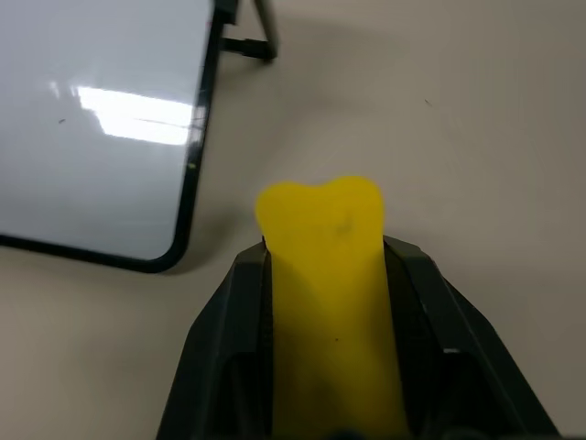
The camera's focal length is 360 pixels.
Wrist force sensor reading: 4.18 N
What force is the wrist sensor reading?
4.18 N
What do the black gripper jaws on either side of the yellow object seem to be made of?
Probably hard plastic
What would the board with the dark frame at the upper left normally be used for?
It looks like a small whiteboard, which is used for writing or drawing with wipe-off markers.
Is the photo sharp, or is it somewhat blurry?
It is somewhat blurry, with soft edges and little fine detail.
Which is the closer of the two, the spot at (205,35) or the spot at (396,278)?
spot at (396,278)
